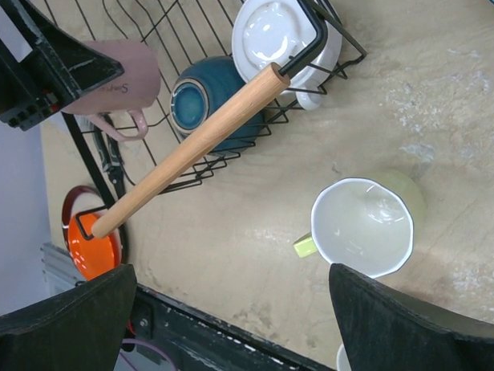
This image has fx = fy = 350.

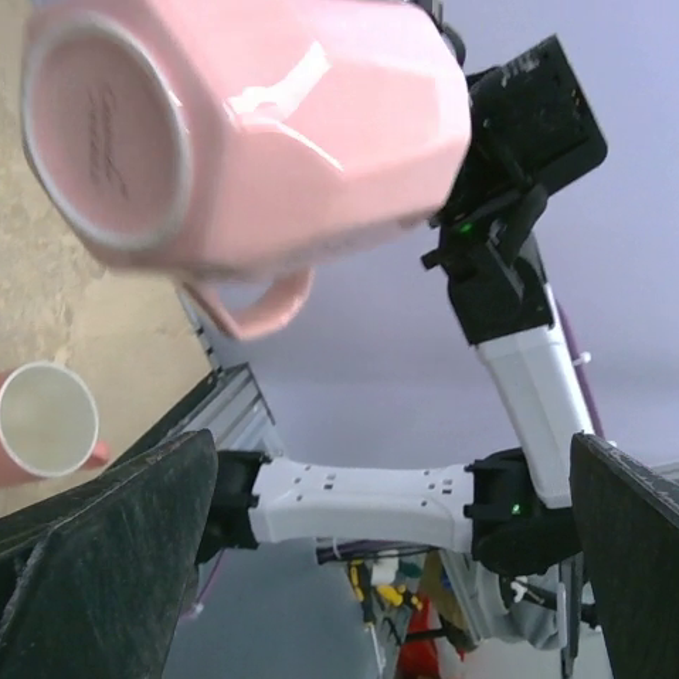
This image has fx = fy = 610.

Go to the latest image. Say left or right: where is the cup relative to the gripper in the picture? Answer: left
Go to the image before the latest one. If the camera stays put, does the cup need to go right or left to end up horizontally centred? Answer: left
